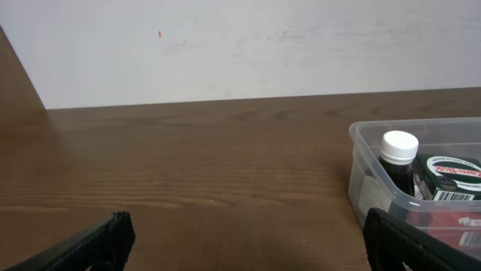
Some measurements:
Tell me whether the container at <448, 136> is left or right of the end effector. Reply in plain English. My answer: right.
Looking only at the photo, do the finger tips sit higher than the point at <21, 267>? Yes.
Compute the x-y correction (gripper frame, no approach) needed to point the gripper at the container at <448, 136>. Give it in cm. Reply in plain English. Move the gripper 25.1 centimeters right and 5.8 centimeters down.
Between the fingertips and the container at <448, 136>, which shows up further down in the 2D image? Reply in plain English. In the 2D image, the fingertips appear further down.
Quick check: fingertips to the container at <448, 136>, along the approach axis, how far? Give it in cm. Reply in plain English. Roughly 19.3 centimeters.
